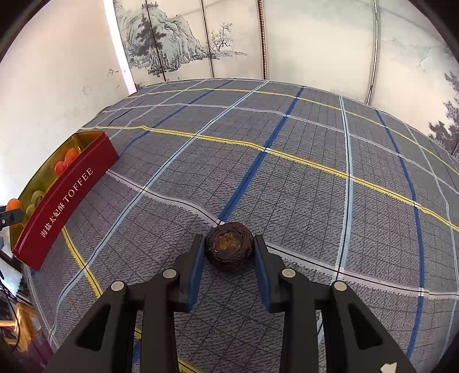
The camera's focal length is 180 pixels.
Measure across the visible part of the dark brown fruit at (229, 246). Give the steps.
Physical size ≈ 3.3 cm
Opposite edges: (229, 222), (229, 271)
Apparent size = 271 − 222 = 49 px
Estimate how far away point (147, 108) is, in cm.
37.3
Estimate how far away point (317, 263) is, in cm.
11.2
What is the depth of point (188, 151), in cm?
21.7
